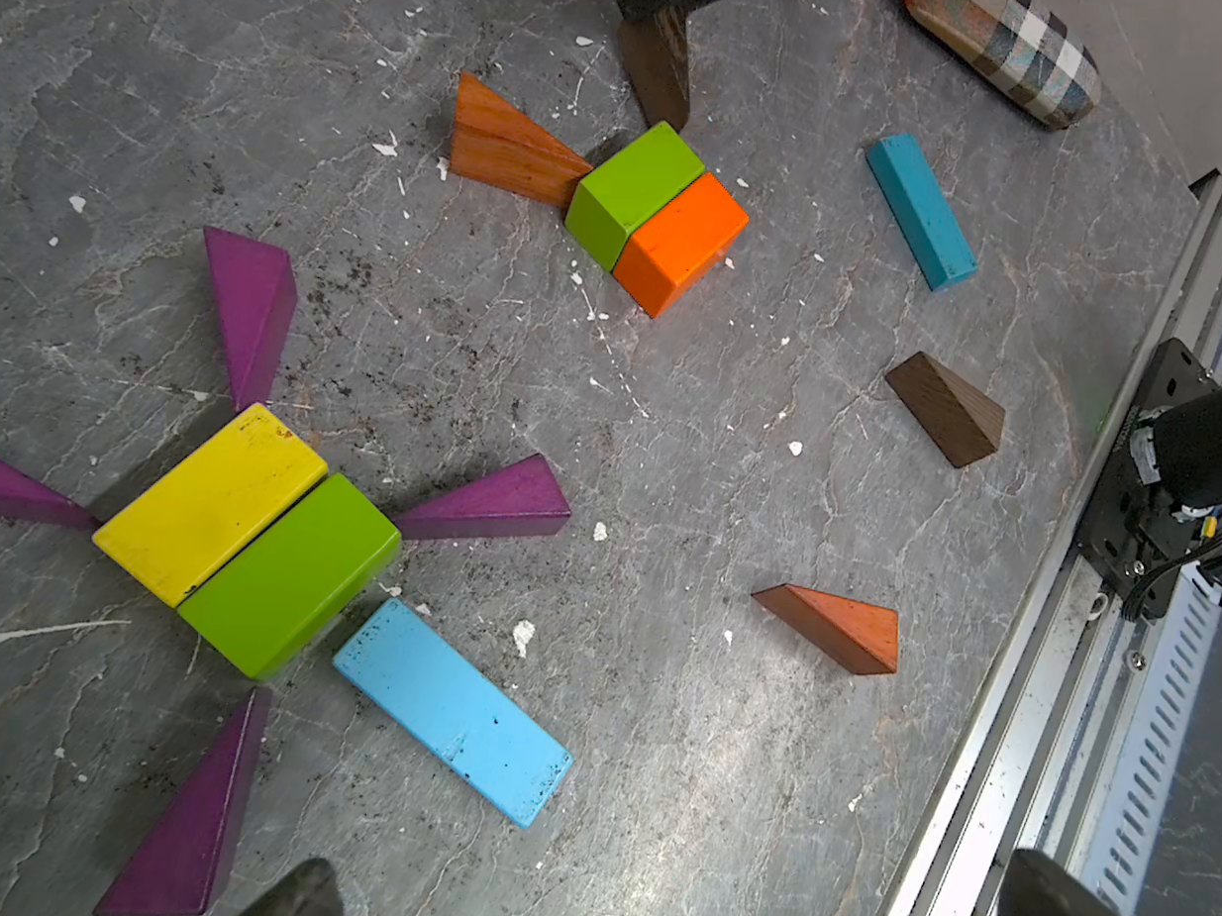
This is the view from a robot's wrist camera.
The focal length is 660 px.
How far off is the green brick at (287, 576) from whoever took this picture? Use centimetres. approximately 20.8 centimetres
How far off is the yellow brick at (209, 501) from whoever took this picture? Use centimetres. approximately 20.5 centimetres
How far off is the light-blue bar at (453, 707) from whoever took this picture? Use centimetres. approximately 23.0 centimetres
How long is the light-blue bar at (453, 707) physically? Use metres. approximately 0.086 metres
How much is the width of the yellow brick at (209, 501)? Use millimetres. approximately 31 millimetres
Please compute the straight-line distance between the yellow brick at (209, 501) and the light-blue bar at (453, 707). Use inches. approximately 3.8 inches
